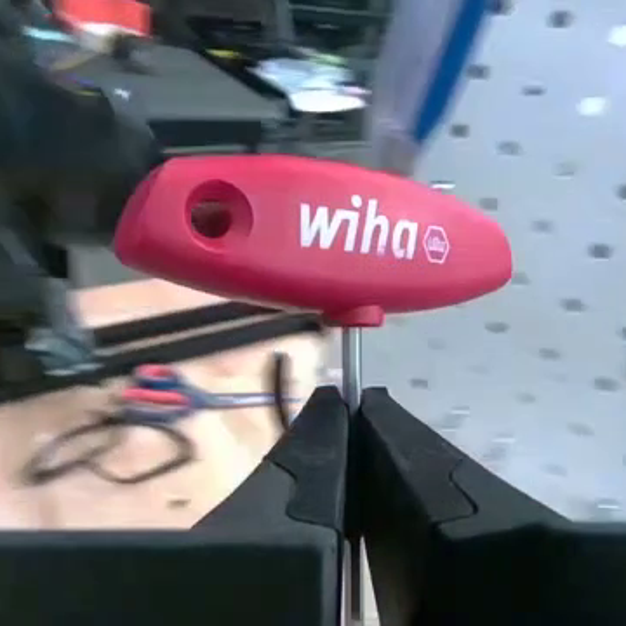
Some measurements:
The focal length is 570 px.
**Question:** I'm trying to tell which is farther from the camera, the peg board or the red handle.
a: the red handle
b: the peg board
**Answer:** b

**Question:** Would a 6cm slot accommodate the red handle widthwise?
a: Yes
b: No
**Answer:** a

